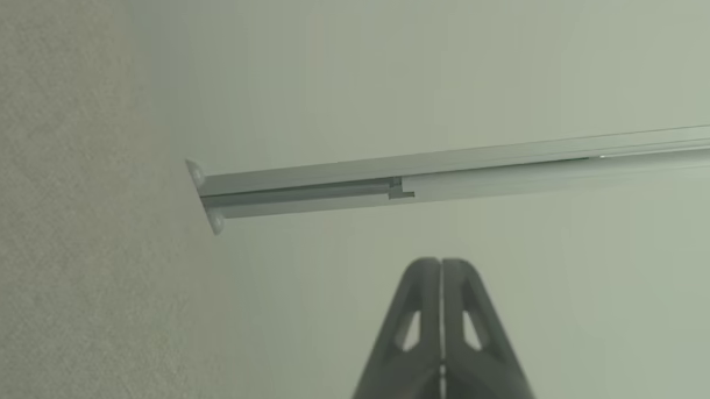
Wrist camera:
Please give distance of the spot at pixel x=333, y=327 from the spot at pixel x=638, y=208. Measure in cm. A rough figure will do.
Best guess: 47 centimetres.

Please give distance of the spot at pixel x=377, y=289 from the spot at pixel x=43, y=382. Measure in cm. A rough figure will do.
Best guess: 61 centimetres.

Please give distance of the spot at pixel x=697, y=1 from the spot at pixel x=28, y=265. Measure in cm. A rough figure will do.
Best guess: 61 centimetres.

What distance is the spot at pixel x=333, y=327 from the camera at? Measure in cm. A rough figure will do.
Around 88 centimetres.

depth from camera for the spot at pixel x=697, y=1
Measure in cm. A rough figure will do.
Close to 55 centimetres.

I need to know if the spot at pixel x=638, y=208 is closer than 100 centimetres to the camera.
yes

